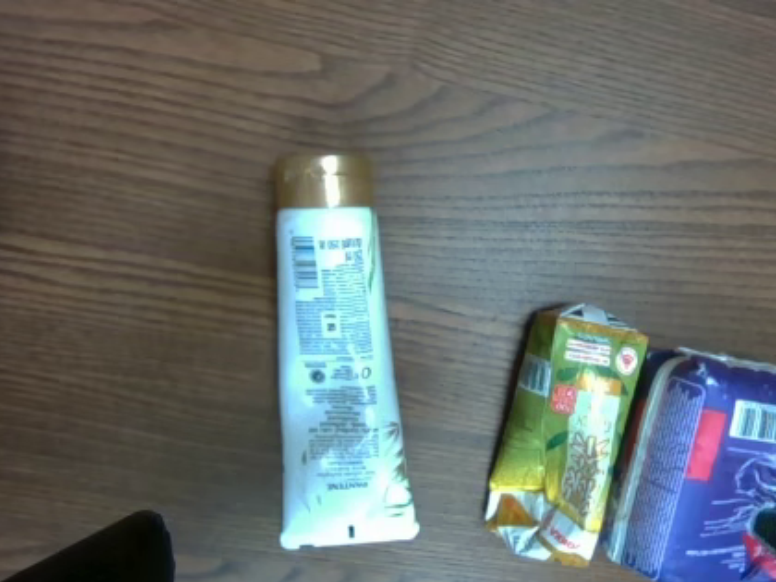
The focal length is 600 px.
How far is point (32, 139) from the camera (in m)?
0.304
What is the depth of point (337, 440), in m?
0.316
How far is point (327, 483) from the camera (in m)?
0.322
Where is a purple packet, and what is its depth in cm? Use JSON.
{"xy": [751, 433], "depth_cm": 31.5}
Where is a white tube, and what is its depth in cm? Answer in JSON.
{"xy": [348, 492], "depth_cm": 32.5}
